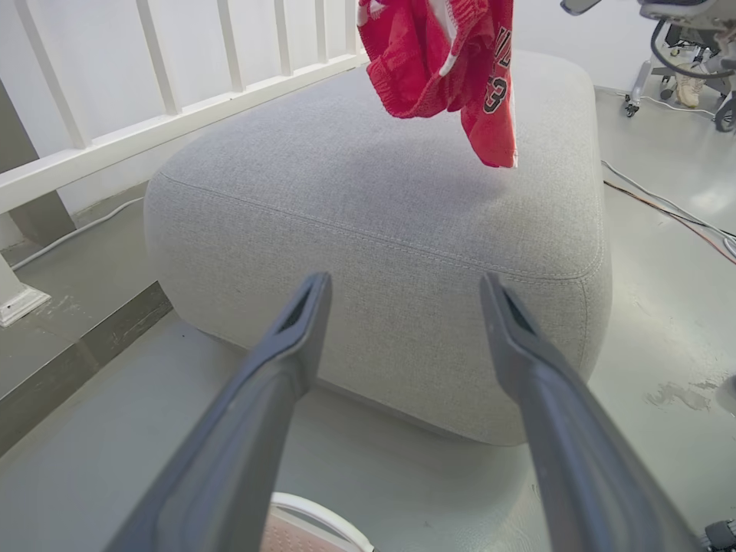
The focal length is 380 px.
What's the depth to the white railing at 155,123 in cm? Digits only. 69.3
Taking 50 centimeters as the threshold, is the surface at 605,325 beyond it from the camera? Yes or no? No
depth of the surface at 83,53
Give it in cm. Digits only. 74.4
